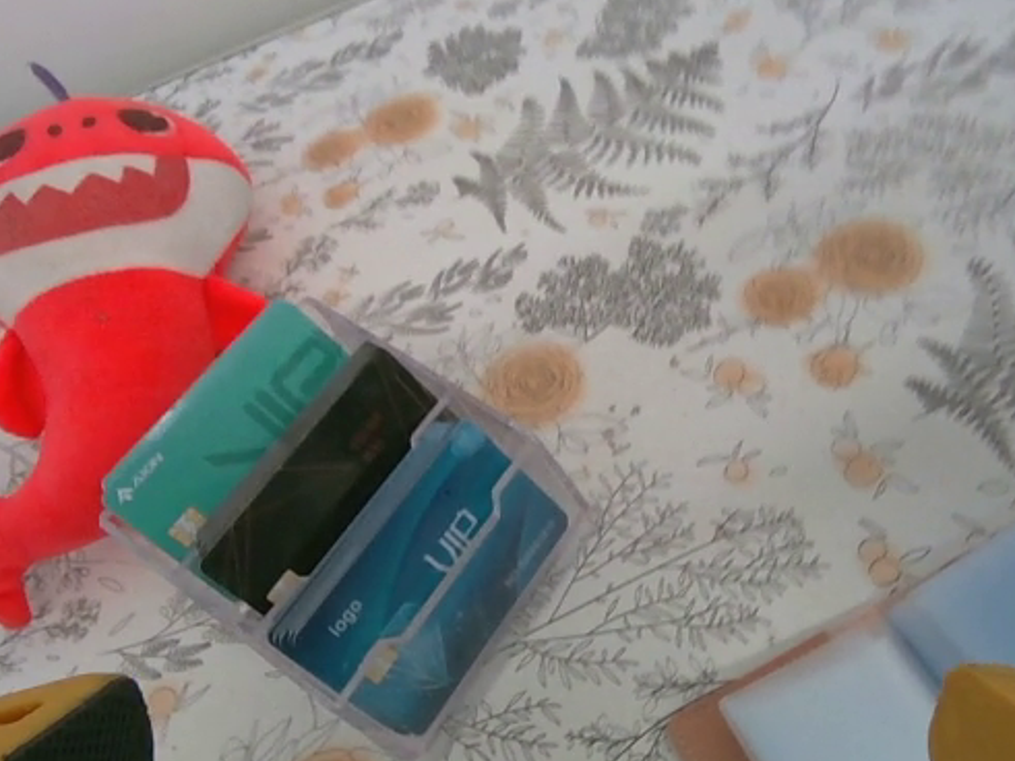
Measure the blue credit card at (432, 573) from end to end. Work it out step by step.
Physical span ≈ 8.5 cm
Edges: (338, 691), (515, 470)
Span in the image = √((515 − 338)² + (691 − 470)²) = 283 px
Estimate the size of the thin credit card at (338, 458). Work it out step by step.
Physical span ≈ 8.9 cm
Edges: (236, 597), (404, 371)
Span in the image = √((404 − 236)² + (597 − 371)²) = 282 px
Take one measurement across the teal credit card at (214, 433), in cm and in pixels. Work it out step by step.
Physical span ≈ 8.9 cm
Edges: (135, 530), (308, 319)
Span in the image = √((308 − 135)² + (530 − 319)²) = 273 px
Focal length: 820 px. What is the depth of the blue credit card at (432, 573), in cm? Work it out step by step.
Distance = focal length × physical span ÷ span in the image = 820 × 8.5 ÷ 283 = 24.6 cm
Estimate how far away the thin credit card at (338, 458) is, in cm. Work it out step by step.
Distance = focal length × physical span ÷ span in the image = 820 × 8.9 ÷ 282 = 25.9 cm
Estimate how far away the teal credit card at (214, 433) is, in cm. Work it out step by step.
Distance = focal length × physical span ÷ span in the image = 820 × 8.9 ÷ 273 = 26.7 cm
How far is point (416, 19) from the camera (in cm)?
48.8
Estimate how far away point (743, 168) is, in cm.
37.1
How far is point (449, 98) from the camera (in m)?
0.441
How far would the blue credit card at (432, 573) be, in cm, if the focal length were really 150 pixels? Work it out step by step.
Distance = focal length × physical span ÷ span in the image = 150 × 8.5 ÷ 283 = 4.5 cm
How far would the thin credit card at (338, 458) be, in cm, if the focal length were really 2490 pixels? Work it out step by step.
Distance = focal length × physical span ÷ span in the image = 2490 × 8.9 ÷ 282 = 78.6 cm
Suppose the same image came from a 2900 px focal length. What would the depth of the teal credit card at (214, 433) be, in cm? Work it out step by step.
Distance = focal length × physical span ÷ span in the image = 2900 × 8.9 ÷ 273 = 94.5 cm
